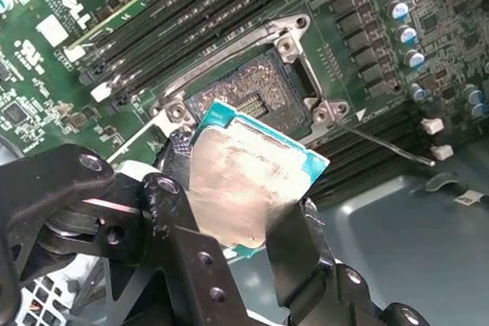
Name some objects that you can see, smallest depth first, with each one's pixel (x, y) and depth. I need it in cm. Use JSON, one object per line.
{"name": "silver capacitor", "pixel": [396, 10], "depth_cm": 21.1}
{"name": "silver capacitor", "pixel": [406, 34], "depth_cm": 21.8}
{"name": "silver capacitor", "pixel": [413, 58], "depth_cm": 22.4}
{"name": "silver capacitor", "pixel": [472, 94], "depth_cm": 23.5}
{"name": "silver capacitor", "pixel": [418, 93], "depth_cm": 23.6}

